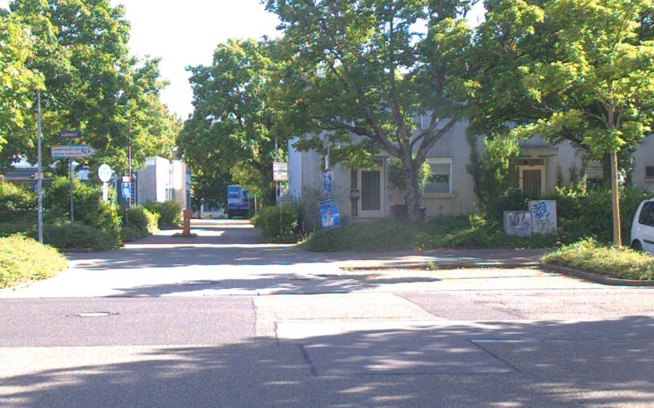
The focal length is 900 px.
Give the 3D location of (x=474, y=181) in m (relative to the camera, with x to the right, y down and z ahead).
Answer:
(6.14, -0.89, 38.08)

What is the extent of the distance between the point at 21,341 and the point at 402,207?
24294 mm

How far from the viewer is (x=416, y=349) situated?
9.39 m

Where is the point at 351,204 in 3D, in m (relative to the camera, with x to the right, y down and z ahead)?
(1.00, 0.01, 37.60)

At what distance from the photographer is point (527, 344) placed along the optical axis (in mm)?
9772

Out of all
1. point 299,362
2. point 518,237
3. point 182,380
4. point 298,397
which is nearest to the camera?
point 298,397

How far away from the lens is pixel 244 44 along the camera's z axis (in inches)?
2356

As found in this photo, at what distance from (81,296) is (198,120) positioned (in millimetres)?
44323

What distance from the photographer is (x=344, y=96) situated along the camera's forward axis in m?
27.2

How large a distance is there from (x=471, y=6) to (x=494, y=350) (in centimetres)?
1840

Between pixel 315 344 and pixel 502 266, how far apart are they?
12.7 metres

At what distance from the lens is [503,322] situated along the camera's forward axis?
11.5 metres

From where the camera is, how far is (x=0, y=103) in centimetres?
1830

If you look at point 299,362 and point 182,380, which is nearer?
point 182,380

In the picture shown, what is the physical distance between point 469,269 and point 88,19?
13.6 metres

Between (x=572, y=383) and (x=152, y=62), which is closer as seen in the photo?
(x=572, y=383)

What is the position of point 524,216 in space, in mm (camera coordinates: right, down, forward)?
(5974, 361, 27677)

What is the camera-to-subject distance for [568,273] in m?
19.6

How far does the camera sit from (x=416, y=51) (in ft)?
94.7

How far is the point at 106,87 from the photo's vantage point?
26.0 m

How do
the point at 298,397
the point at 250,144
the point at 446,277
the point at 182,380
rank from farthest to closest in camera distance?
the point at 250,144 > the point at 446,277 > the point at 182,380 > the point at 298,397

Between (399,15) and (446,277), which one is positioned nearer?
(446,277)

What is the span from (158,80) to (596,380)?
39.2 meters
